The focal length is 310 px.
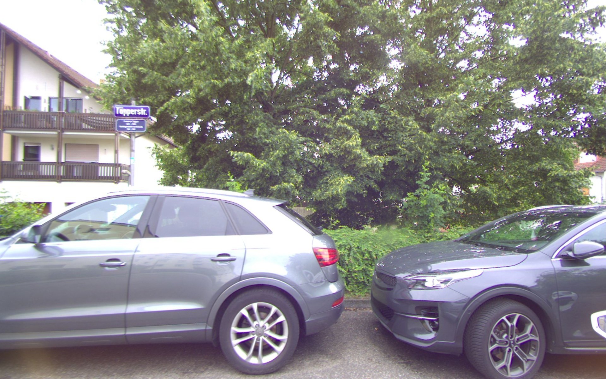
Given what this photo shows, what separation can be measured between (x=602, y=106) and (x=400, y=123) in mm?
4957

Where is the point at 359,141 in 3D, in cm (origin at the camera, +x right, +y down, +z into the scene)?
(126, -112, 715)

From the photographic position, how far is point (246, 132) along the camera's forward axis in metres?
6.21

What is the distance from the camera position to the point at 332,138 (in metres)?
6.45

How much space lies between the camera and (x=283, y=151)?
566 cm

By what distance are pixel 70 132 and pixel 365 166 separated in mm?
19345

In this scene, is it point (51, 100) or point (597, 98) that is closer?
point (597, 98)

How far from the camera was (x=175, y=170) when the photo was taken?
1065 centimetres

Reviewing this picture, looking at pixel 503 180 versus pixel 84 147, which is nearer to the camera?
pixel 503 180

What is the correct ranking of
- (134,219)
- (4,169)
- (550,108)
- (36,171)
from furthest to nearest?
1. (36,171)
2. (4,169)
3. (550,108)
4. (134,219)

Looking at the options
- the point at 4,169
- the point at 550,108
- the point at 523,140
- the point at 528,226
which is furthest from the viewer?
the point at 4,169

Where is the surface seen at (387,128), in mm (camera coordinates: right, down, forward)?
(2007, -1484, 7624)

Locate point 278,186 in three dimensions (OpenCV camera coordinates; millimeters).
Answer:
(-469, -93, 5496)

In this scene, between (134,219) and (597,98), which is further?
(597,98)

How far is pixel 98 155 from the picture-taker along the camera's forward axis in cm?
1936

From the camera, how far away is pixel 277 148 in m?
5.50

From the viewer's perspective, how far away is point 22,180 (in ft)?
57.9

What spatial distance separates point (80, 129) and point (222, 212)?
19.8 meters

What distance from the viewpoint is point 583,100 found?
650cm

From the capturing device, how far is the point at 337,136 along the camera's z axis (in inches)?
260

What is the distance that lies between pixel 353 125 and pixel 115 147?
16.4 meters

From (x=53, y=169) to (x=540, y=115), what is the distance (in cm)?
2435

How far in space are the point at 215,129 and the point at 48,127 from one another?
15.2 meters
